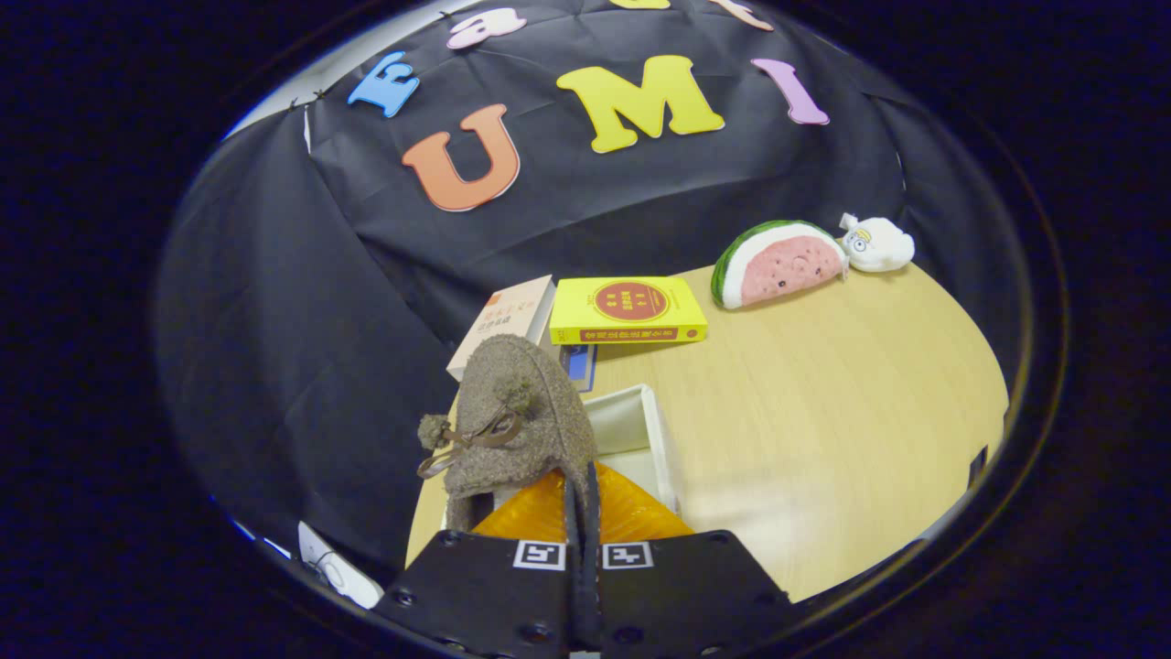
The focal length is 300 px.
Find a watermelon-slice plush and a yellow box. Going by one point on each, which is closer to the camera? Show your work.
Watermelon-slice plush: pixel (782, 257), depth ≈ 43.6 cm
Yellow box: pixel (611, 309), depth ≈ 50.8 cm
Compare the depths: 43.6 < 50.8
Closer: watermelon-slice plush
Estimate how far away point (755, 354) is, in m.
0.429
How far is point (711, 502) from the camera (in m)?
0.268
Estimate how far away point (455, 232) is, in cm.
73.4
